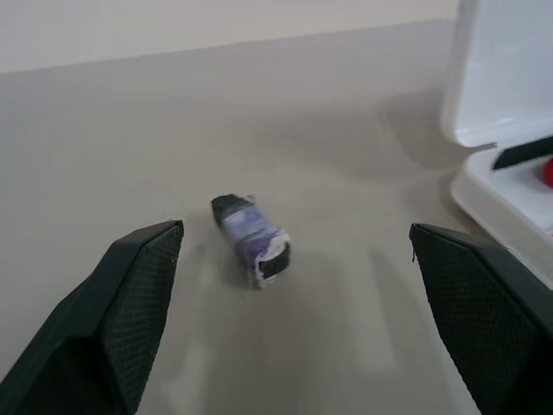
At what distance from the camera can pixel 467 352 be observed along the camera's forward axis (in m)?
0.073

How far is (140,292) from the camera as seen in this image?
0.230 ft

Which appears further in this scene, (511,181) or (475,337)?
(511,181)

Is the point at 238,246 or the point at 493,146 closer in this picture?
the point at 238,246

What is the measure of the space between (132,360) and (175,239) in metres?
0.037

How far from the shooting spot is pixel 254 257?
0.370 ft

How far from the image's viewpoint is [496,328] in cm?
6.4

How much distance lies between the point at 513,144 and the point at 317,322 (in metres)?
0.130

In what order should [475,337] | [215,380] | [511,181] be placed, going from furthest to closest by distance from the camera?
1. [511,181]
2. [215,380]
3. [475,337]

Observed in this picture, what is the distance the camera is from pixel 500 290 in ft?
0.206

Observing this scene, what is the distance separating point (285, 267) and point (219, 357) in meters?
0.037

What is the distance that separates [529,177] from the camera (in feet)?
0.530

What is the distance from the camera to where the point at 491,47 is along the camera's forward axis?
0.145m

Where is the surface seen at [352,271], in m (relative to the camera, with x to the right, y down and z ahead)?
(0.028, 0.023, 0.127)

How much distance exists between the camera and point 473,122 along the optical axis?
164 mm

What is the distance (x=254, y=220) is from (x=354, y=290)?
0.043 metres

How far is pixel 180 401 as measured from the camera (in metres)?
0.095

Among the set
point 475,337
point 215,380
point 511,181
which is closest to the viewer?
point 475,337

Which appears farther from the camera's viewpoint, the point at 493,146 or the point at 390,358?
the point at 493,146

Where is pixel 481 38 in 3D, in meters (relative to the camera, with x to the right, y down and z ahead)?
(0.086, -0.072, 0.141)

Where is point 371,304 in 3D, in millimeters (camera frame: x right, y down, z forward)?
(32, 33, 116)

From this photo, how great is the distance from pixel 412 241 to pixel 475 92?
0.098 m
